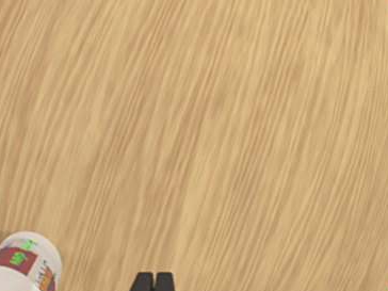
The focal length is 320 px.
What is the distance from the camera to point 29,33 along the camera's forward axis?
0.593 feet

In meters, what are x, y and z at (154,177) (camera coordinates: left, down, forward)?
(0.026, 0.021, 0.205)

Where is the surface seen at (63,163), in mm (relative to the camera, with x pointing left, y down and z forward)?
(82, 11, 189)

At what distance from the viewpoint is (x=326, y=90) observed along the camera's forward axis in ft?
0.789

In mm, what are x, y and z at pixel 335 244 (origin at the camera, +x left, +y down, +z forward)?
(-122, 83, 247)

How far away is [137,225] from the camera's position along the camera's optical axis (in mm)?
202

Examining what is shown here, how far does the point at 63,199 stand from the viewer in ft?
0.620

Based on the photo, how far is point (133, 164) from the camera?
20.1cm

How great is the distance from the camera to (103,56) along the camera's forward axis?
0.195 m

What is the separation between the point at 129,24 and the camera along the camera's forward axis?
0.651ft

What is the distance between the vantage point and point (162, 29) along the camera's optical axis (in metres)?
0.204

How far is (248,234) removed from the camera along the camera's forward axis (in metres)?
0.224
